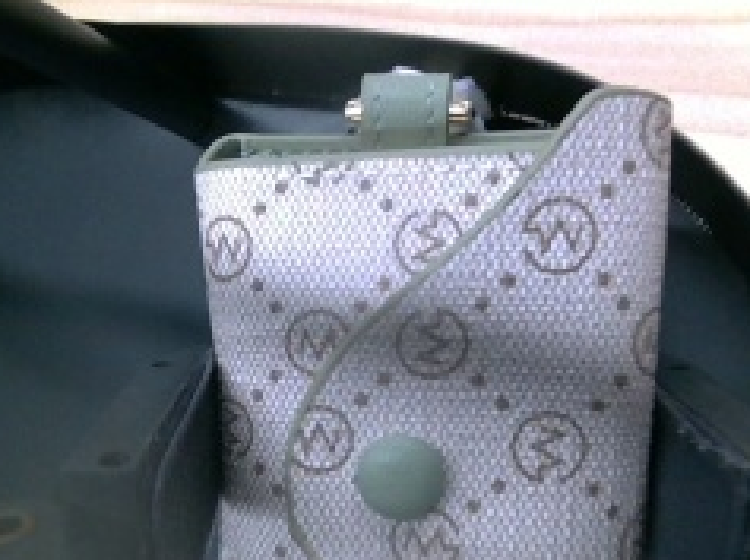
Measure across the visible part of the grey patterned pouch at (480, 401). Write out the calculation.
Physical span ≈ 5.0 cm
Endpoints: (226, 401), (653, 401)
Span in the image = 653 − 226 = 427 px
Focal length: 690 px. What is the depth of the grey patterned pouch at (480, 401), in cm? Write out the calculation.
Depth = focal length × physical span ÷ span in the image = 690 × 5.0 ÷ 427 = 8.1 cm
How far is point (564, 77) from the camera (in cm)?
10.2
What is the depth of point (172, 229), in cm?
16.9
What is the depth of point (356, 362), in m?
0.078
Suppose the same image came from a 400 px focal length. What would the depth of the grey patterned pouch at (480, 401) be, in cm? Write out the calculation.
Depth = focal length × physical span ÷ span in the image = 400 × 5.0 ÷ 427 = 4.7 cm
